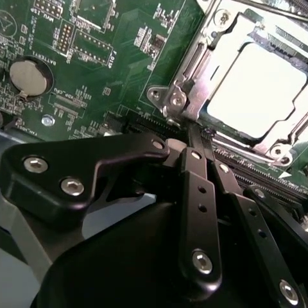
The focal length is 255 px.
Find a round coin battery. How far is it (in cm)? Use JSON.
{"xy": [29, 74], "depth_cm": 13.7}
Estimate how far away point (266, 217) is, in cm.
10.7
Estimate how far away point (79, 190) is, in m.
0.07
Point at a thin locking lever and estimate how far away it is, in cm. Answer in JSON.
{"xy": [305, 22], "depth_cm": 12.1}
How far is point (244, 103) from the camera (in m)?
0.14
